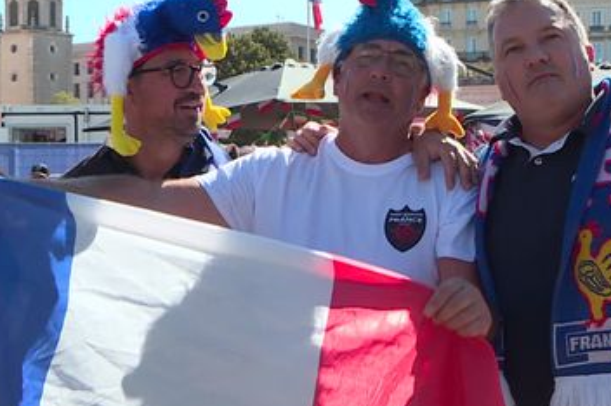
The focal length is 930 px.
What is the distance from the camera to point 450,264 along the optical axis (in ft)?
7.04

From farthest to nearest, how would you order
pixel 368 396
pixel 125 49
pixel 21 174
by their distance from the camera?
pixel 21 174 → pixel 125 49 → pixel 368 396

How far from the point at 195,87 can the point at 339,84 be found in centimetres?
88

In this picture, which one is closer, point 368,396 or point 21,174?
point 368,396

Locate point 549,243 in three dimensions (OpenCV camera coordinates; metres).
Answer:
(0.55, 0.09, 2.08)

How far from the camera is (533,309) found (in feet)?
6.86

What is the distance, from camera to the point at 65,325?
2.05 meters

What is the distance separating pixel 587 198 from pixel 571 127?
22 centimetres

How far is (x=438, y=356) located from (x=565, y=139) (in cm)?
58

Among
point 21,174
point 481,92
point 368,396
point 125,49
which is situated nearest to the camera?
point 368,396

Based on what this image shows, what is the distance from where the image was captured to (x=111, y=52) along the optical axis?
3016mm

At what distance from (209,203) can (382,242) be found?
45 cm

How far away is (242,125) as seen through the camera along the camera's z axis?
11.9 meters

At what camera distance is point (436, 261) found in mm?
2175

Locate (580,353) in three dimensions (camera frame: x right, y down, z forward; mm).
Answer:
(608, 331, 2010)

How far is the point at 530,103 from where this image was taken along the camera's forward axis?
83.8 inches

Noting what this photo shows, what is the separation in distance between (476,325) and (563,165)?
17.2 inches

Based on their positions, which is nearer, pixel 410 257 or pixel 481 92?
pixel 410 257

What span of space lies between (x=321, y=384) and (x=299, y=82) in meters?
8.47

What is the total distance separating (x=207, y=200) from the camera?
231cm

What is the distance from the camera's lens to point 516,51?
216 centimetres

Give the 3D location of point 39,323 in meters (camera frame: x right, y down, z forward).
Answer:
(-0.59, 0.27, 2.06)

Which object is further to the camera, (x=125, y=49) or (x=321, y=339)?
(x=125, y=49)
